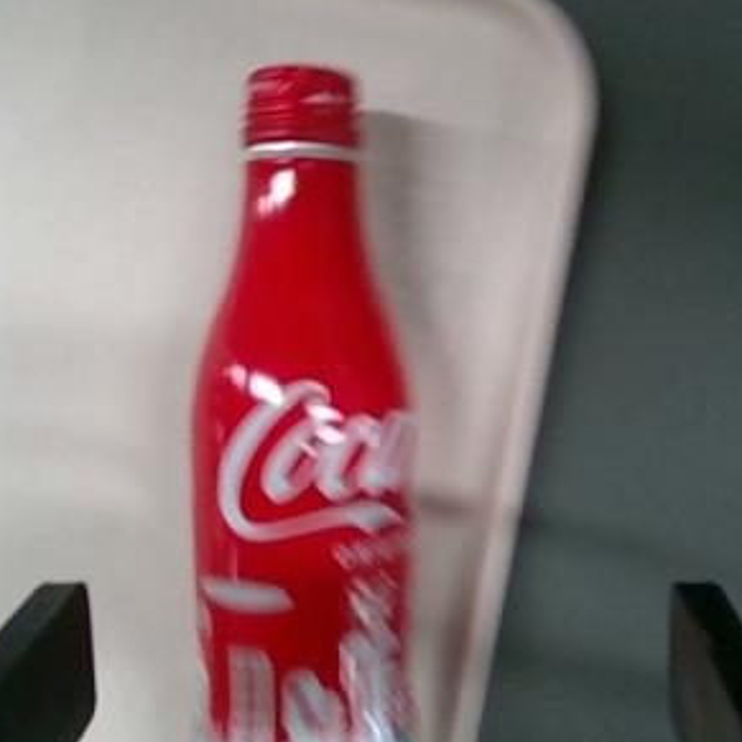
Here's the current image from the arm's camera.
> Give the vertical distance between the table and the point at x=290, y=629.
0.053 meters
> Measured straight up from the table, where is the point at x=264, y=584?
0.053 meters
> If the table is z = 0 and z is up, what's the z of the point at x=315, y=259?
0.047 meters
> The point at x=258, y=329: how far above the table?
0.050 meters
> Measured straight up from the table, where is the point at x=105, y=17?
0.000 meters
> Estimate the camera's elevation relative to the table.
0.274 meters
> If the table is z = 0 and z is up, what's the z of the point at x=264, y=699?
0.052 meters
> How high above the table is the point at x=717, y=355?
0.000 meters
